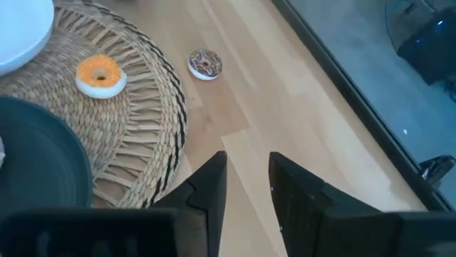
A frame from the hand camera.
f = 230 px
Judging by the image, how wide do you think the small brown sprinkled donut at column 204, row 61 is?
~4.6 centimetres
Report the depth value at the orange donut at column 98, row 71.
~24.9 centimetres
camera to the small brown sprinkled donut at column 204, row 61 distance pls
~32.1 centimetres
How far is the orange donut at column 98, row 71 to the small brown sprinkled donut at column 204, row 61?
~13.3 centimetres
